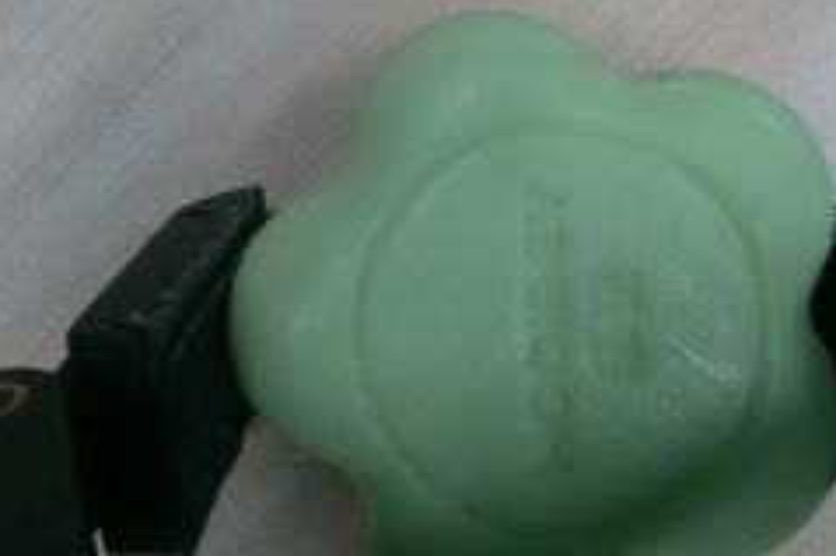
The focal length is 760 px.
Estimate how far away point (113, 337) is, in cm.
6.4
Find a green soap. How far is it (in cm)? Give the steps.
Pixel: (522, 333)
Edges: (231, 321), (804, 301)
Size in the image = √((804 - 231)² + (321 - 301)²) = 573 px
Real size ≈ 5.4 cm
Depth = focal length × real size / size in the image = 760 × 5.4 / 573 = 7.2 cm
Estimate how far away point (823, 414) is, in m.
0.073
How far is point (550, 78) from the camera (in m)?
0.070
